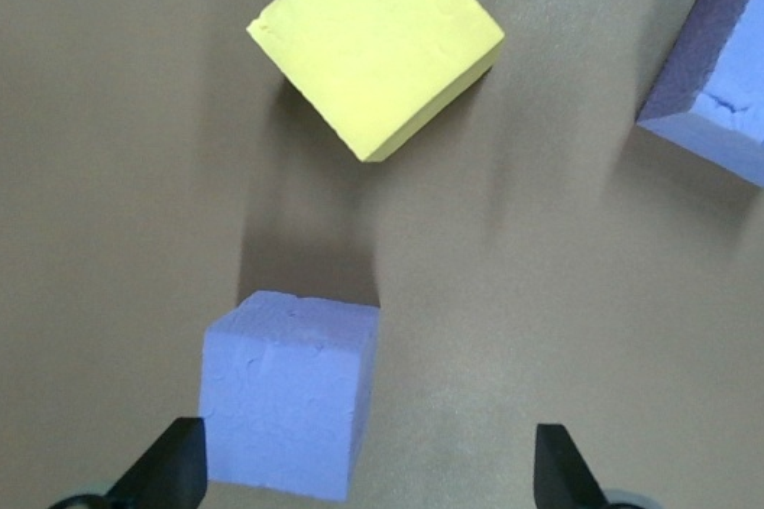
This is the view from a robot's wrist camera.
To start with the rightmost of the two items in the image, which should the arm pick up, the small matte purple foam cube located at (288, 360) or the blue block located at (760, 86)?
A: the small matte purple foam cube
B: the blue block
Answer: B
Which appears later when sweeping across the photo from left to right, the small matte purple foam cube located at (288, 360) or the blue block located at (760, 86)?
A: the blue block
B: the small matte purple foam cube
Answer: A
